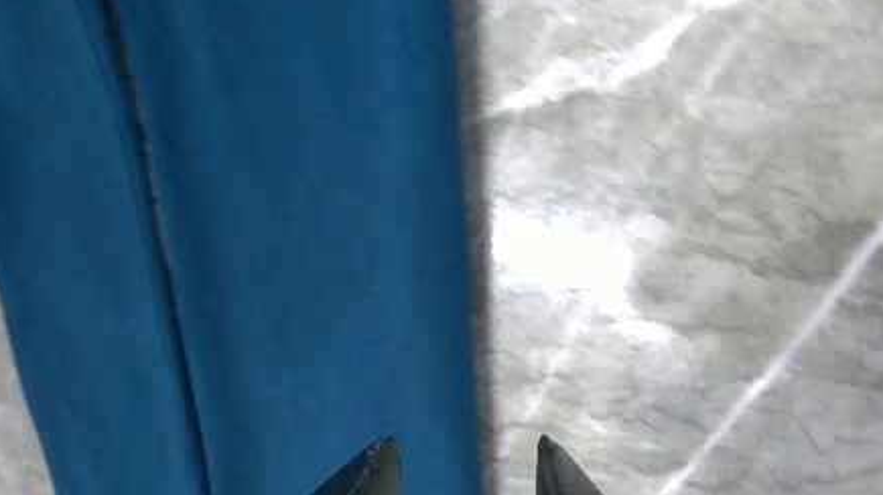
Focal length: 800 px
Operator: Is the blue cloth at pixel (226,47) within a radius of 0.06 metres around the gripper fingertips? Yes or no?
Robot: No.
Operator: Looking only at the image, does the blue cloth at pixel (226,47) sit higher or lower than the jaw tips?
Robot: Higher.
